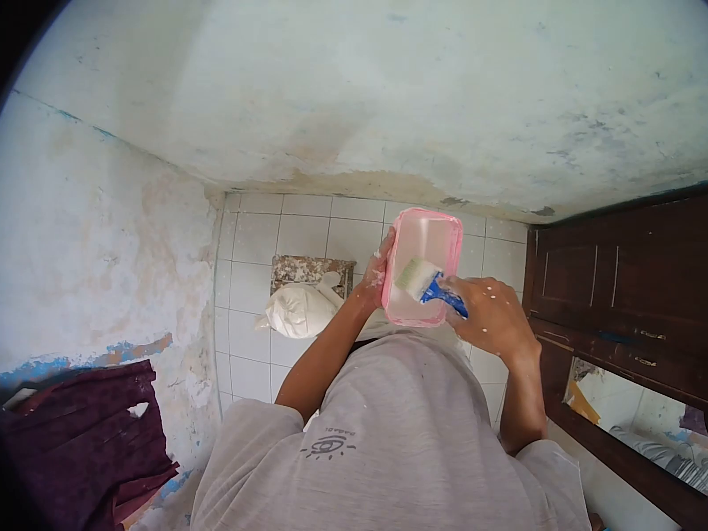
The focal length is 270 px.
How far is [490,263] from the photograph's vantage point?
4.820ft

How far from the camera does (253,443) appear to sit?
0.878 feet

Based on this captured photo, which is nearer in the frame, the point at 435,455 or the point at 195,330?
the point at 435,455

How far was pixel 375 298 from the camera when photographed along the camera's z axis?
0.483m

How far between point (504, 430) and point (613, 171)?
2.672ft

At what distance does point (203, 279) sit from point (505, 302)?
1.581 metres

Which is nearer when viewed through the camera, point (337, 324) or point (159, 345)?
point (337, 324)

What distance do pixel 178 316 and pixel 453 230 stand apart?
4.623 ft

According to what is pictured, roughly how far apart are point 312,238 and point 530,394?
1380 mm

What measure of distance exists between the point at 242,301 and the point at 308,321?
30.43 inches

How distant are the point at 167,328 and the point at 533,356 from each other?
1461 millimetres

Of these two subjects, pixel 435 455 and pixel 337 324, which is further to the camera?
pixel 337 324

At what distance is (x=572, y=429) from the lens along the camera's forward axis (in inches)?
28.61

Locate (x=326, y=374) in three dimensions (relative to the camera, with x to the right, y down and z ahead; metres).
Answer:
(-0.049, 0.182, 0.432)

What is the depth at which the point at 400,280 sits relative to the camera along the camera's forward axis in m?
0.446

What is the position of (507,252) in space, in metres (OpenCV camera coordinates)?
(0.915, -0.084, 1.444)

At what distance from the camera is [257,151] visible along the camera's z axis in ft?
2.986

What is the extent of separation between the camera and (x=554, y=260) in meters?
1.146

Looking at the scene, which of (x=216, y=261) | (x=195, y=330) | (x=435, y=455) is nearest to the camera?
(x=435, y=455)

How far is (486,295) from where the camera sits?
11.63 inches

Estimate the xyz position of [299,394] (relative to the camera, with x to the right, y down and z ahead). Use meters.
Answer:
(-0.095, 0.211, 0.409)

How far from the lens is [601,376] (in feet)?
2.195

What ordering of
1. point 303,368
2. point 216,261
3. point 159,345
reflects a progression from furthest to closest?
point 216,261
point 159,345
point 303,368
